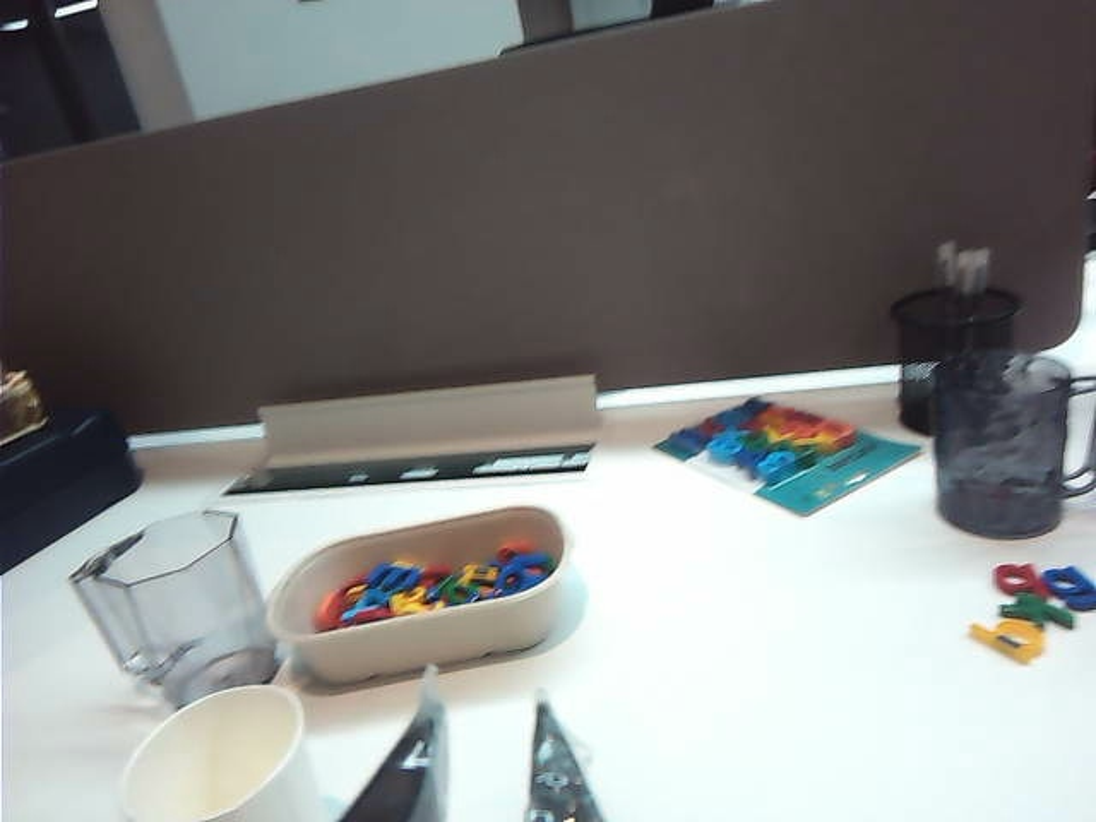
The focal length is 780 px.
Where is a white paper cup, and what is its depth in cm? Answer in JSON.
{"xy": [226, 761], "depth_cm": 34.7}
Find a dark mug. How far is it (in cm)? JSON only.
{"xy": [1002, 401], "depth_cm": 44.5}
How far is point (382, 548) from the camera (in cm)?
53.2
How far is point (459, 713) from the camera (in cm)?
42.6
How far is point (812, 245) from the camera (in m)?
0.67
